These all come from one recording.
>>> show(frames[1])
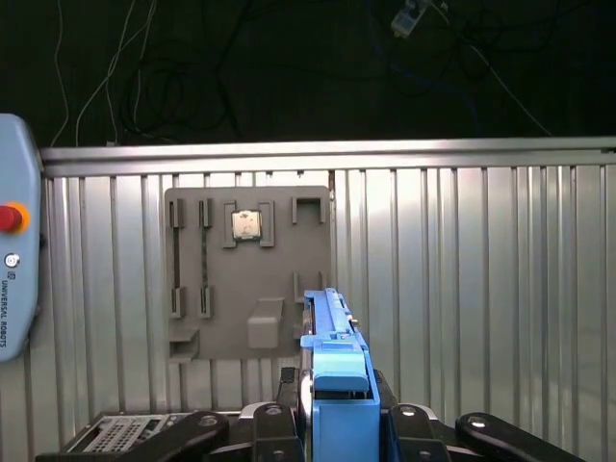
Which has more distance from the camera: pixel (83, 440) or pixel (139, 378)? pixel (139, 378)
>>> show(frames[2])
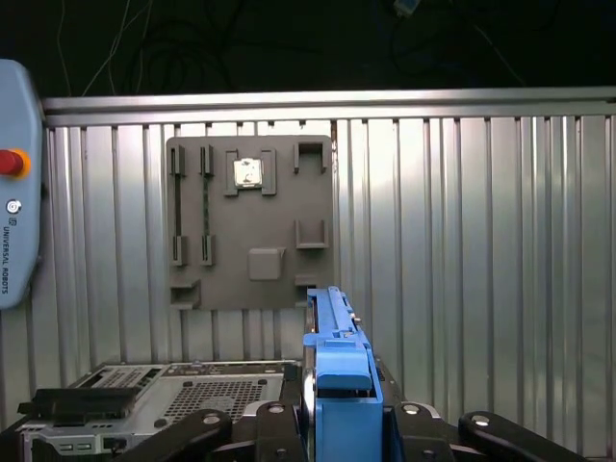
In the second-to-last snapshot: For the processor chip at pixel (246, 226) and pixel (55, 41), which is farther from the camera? pixel (55, 41)
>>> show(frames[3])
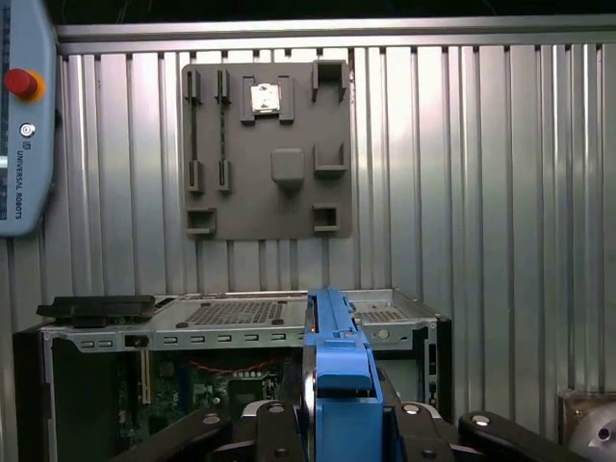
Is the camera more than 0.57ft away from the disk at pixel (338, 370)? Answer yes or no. no
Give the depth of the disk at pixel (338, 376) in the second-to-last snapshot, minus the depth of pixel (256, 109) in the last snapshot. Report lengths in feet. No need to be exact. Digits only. -1
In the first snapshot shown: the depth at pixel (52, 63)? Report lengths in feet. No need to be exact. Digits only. 4
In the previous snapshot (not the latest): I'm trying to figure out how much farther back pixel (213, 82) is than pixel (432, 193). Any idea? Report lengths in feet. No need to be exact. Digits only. 3
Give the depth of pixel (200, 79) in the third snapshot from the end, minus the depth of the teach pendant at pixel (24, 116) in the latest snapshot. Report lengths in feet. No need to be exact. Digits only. 3
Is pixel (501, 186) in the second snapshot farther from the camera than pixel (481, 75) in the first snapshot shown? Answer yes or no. no
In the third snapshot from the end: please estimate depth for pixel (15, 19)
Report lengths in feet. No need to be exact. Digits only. 4
